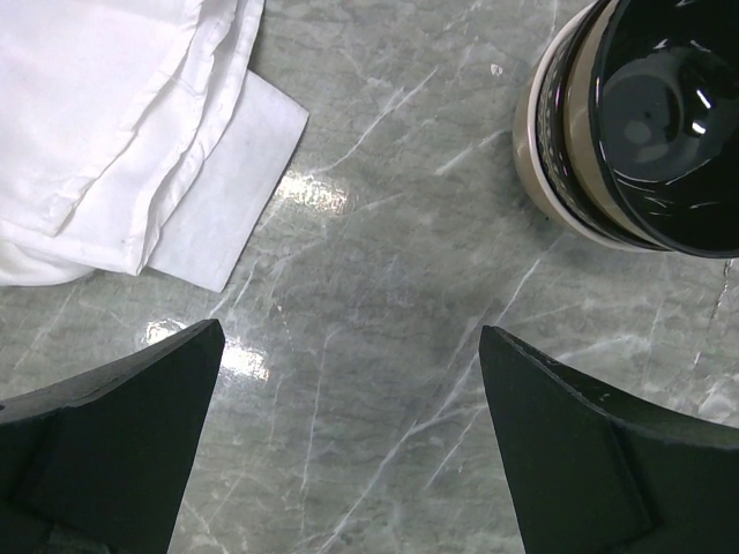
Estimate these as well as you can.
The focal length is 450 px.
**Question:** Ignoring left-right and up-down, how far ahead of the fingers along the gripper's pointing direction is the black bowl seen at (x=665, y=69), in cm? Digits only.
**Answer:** 10.7

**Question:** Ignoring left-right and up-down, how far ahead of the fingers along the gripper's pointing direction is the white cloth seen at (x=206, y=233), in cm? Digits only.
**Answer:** 8.2

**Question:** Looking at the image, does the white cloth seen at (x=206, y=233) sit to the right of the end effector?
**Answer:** nope

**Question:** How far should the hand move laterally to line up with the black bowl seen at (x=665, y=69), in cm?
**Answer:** right: 12.9

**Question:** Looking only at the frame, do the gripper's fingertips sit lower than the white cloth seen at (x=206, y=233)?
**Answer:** yep

